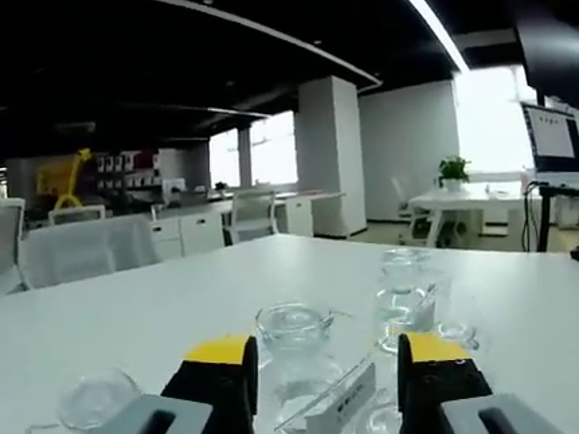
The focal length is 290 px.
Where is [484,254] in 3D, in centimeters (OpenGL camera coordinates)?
(49.8, -10.7, -60.7)

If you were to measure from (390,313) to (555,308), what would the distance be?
0.347m

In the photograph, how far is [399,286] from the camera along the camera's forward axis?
8.44 inches

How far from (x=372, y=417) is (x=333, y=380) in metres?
0.033

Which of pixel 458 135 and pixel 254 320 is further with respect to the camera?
pixel 458 135

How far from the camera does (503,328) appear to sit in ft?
0.956

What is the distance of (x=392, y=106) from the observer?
4750 mm

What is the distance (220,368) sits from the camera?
82 mm

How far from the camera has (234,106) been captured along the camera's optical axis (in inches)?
209.65

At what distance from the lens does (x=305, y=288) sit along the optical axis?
22.86 inches

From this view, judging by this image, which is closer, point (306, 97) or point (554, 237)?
point (554, 237)

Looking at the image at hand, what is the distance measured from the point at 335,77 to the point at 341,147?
117.5 centimetres

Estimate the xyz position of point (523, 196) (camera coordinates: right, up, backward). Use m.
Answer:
(1.649, 0.117, -1.517)

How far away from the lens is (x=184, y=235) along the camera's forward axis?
2204 millimetres

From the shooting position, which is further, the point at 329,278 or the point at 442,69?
the point at 442,69

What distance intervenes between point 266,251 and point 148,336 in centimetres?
55.5

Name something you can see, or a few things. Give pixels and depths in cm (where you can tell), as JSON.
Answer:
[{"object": "reagent bottle", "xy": [296, 335], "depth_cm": 12.4}, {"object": "clear rack", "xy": [337, 402]}]

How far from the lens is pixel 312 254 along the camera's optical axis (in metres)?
0.846
